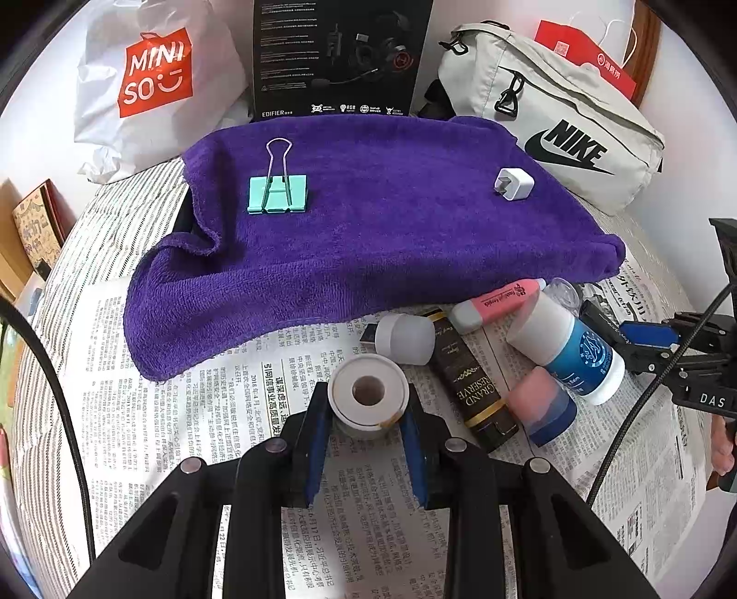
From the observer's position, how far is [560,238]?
0.211m

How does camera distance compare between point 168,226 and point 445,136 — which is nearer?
point 168,226

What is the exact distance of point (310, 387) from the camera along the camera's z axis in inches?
5.03

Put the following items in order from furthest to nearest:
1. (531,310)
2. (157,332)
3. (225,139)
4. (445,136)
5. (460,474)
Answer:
(445,136) > (225,139) > (531,310) > (157,332) > (460,474)

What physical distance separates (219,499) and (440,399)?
0.106 metres

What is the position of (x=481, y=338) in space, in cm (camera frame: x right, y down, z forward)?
(6.7, 1.0, 15.2)

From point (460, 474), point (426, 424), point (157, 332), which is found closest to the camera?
point (460, 474)

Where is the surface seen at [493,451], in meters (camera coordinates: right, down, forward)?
(0.063, 0.063, 0.116)

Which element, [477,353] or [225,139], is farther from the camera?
[225,139]

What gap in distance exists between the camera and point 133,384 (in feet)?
0.368

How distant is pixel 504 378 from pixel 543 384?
2.5cm

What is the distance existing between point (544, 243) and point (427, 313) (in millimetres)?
92

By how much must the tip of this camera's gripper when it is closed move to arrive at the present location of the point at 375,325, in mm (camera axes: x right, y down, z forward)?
(6, -32, 15)

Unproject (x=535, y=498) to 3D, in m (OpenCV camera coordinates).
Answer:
(0.042, 0.044, 0.050)

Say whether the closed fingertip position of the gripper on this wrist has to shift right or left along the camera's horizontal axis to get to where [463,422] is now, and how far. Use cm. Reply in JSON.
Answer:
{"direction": "right", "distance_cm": 4.8}

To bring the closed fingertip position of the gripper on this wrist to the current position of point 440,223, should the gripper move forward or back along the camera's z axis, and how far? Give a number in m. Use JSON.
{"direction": "forward", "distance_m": 0.063}

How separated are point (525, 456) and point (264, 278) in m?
0.151

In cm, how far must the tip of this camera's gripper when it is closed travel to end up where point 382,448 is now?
2.8

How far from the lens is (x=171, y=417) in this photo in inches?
4.28

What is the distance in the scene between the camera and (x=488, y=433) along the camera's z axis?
0.113 metres

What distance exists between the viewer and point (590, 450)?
11.4 cm

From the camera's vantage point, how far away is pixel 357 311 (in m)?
0.142

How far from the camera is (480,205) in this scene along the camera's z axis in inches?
8.51

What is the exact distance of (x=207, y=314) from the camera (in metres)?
0.115

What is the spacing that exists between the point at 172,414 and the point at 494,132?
40.0 centimetres

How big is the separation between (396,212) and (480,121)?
0.217 meters
